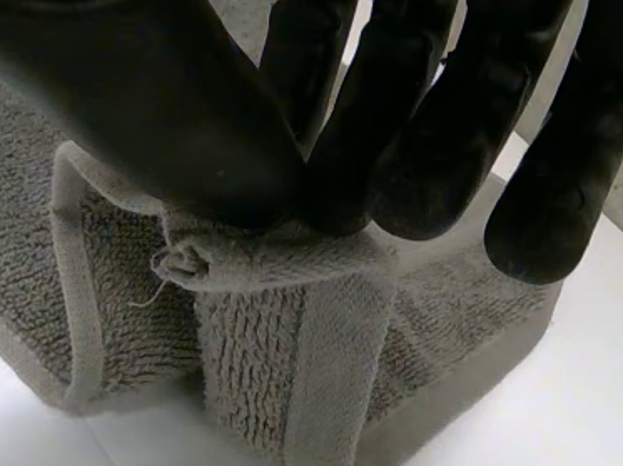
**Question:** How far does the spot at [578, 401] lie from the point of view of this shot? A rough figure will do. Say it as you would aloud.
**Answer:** Thirty-eight centimetres.

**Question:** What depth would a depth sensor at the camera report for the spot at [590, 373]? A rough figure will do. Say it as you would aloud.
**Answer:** Forty-one centimetres.

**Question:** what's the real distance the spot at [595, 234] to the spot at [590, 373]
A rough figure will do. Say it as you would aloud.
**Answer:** Eighteen centimetres.

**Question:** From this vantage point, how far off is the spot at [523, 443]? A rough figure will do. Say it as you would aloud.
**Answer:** Thirty-four centimetres.

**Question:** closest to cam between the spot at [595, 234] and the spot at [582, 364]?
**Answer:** The spot at [582, 364].

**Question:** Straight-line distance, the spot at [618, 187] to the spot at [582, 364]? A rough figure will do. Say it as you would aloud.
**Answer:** Twenty-five centimetres.

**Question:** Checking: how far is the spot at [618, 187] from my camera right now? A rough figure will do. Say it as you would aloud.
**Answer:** Sixty centimetres.

